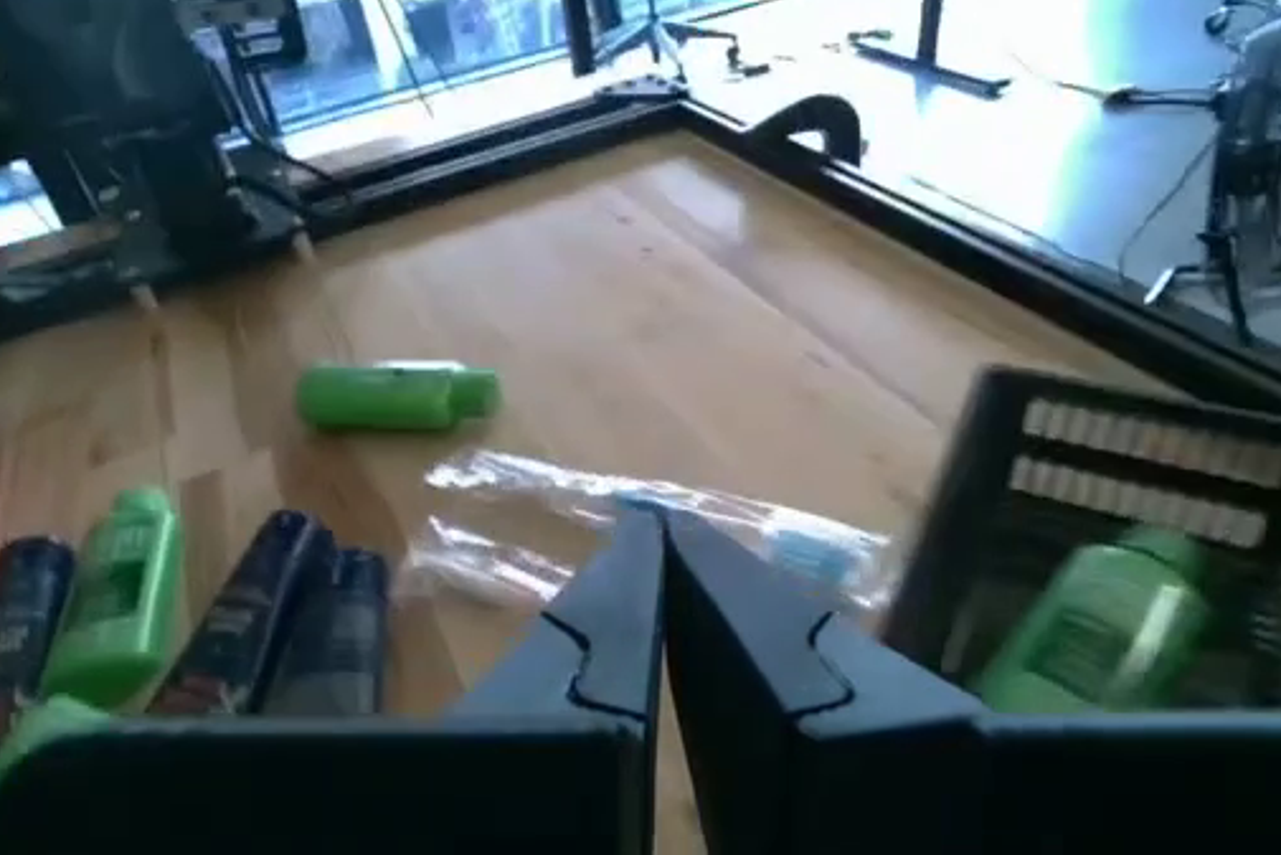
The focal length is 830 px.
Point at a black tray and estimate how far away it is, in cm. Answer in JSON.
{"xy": [1079, 460], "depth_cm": 29.0}
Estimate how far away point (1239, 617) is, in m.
0.26
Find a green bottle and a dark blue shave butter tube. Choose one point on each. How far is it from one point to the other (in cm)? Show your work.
Green bottle: at (1097, 650), depth ≈ 23.3 cm
Dark blue shave butter tube: at (331, 665), depth ≈ 27.1 cm
Gap in the image plane ≈ 23.1 cm
Depth gap = 27.1 - 23.3 = 3.8 cm
Straight-line distance = sqrt(gap in the image plane^2 + depth gap^2) = sqrt(23.1^2 + 3.8^2) = 23.4 cm
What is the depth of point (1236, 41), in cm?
282.5
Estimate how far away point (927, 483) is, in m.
0.33
